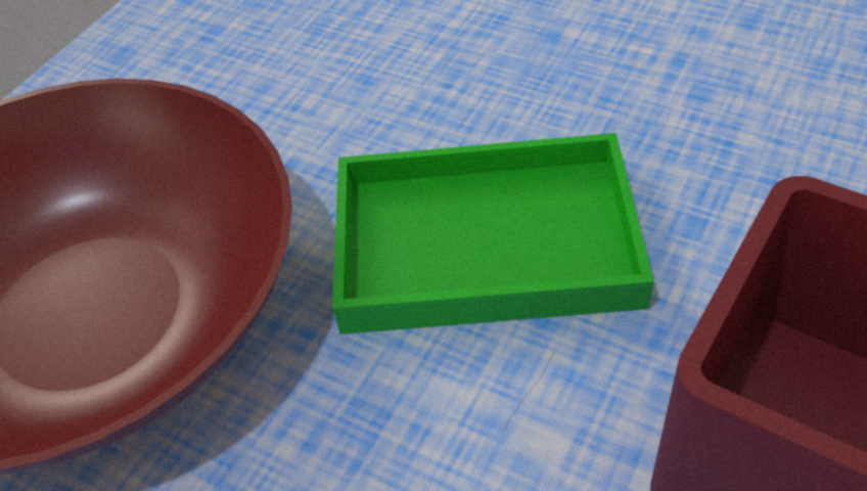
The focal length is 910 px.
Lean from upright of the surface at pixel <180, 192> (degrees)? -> 52
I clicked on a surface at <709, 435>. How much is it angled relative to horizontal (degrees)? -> 90
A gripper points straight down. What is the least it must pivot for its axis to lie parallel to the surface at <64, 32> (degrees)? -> 0
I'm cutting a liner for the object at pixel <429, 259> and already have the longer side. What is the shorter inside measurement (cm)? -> 6.8
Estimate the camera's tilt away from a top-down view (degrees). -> 40
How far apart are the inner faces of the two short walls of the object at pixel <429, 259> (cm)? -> 10.4
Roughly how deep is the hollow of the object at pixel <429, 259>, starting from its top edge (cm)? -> 1.3
